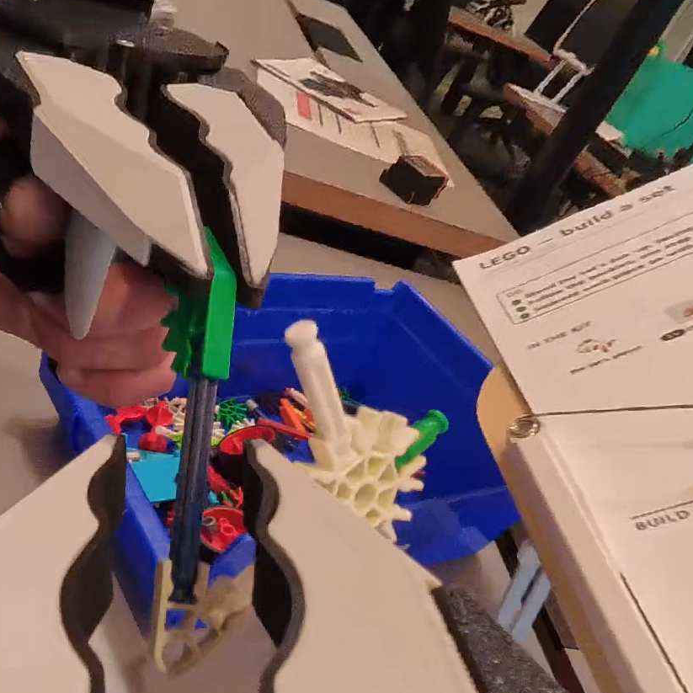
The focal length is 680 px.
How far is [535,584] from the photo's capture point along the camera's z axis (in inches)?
13.27

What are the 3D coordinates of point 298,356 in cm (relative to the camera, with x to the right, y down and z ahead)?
(-1.0, 0.3, 13.8)

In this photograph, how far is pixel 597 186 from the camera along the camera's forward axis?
105.93 inches

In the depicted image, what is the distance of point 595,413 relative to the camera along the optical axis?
0.32 meters

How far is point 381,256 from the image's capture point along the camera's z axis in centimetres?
92.3

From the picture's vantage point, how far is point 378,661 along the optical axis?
78 millimetres

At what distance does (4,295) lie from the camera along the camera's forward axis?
0.25 meters

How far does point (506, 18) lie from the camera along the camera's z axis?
4618 millimetres

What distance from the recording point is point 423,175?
0.87 meters

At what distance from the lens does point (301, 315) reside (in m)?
0.54
